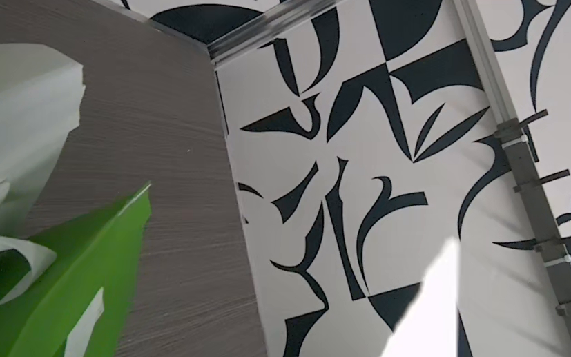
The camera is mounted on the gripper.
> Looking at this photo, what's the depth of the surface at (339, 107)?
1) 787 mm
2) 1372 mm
1) 787 mm
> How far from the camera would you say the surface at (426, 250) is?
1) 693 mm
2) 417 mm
1) 693 mm
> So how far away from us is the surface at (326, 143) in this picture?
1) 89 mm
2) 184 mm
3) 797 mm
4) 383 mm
3) 797 mm
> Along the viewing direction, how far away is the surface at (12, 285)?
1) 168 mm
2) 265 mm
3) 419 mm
2) 265 mm
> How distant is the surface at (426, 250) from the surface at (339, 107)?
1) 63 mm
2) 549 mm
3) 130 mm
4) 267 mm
4) 267 mm
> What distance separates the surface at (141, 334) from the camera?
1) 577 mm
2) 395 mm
1) 577 mm
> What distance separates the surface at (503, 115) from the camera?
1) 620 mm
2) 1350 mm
1) 620 mm
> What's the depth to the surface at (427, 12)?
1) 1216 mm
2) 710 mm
2) 710 mm
